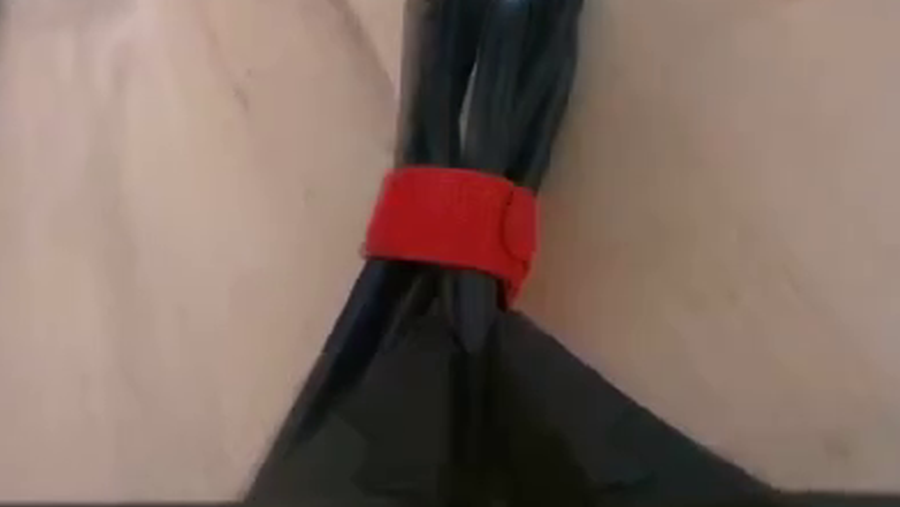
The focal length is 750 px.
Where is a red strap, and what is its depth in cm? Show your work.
Pixel: (452, 215)
Edge pixels: (377, 199), (534, 246)
Size in pixels = sqrt((534 - 377)**2 + (246 - 199)**2) = 164 px
Physical size ~ 2.3 cm
Distance = focal length * physical size / size in pixels = 750 * 2.3 / 164 = 10.5 cm
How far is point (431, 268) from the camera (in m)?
0.104
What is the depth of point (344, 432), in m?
0.069
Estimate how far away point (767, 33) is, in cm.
12.5
